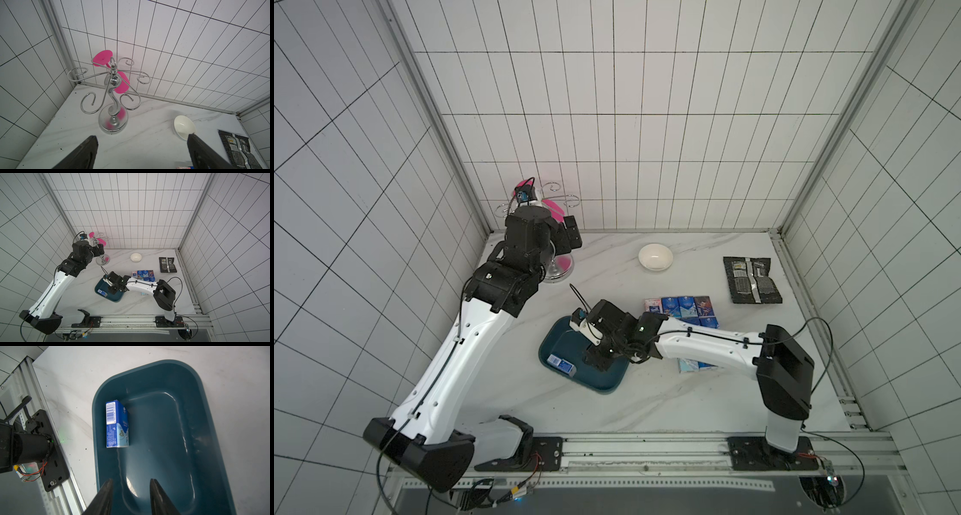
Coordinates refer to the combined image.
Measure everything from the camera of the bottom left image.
Operator: hmm, the pocket tissues at 116,425... left of my hand or right? Reply in plain English.
Robot: The pocket tissues at 116,425 is positioned to the gripper's left.
Operator: from the fingertips, is the storage box at 204,427 under 20 cm away
Robot: Yes
Operator: What's the range from the camera to the pocket tissues at 116,425? Reply in plain English.
Robot: Relative to the camera, the pocket tissues at 116,425 sits at a depth of 15.6 cm.
